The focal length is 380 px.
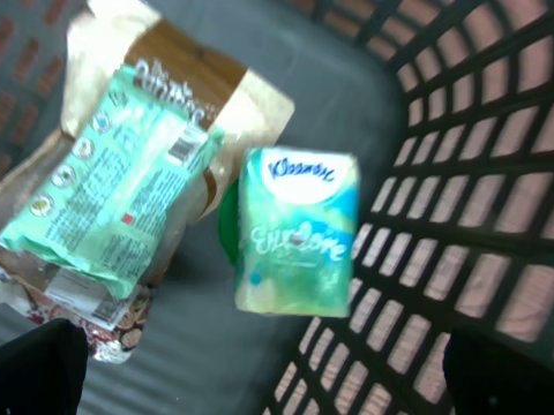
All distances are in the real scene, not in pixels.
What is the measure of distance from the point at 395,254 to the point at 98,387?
227 millimetres

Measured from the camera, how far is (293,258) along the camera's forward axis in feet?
0.545

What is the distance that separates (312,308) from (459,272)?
2.56 inches

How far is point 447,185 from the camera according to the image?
20.3 centimetres

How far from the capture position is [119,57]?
0.763 ft

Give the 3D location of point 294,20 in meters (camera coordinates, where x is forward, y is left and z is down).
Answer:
(0.273, -0.013, -0.136)

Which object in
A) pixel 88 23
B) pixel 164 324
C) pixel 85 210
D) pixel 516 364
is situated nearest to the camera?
pixel 516 364

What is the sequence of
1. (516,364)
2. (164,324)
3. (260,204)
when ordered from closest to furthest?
(516,364)
(260,204)
(164,324)

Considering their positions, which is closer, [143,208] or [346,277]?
[346,277]

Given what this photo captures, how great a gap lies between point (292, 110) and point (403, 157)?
85mm

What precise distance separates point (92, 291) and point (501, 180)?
0.758 feet

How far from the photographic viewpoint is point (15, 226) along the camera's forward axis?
19.4 cm

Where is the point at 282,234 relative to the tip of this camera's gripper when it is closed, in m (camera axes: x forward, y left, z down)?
(0.071, -0.007, -0.022)

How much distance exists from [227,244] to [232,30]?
169 mm

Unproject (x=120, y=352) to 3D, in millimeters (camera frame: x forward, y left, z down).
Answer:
(255, 109, 101)

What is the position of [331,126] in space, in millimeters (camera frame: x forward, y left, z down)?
(283, -41, -61)

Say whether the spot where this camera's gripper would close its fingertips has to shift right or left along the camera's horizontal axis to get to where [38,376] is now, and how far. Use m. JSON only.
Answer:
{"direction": "left", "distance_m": 0.046}

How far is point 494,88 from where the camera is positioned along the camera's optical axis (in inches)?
7.63

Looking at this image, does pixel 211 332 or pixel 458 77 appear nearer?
pixel 458 77

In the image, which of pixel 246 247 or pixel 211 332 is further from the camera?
pixel 211 332

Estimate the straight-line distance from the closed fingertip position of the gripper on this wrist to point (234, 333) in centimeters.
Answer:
19.4

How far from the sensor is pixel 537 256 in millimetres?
134

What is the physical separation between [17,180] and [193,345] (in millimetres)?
162

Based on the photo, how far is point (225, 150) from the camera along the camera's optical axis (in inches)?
10.11

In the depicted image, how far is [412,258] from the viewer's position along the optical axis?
0.653 ft

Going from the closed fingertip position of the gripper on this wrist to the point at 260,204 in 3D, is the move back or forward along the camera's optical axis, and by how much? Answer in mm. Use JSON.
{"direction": "forward", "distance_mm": 70}

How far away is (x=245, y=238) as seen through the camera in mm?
168
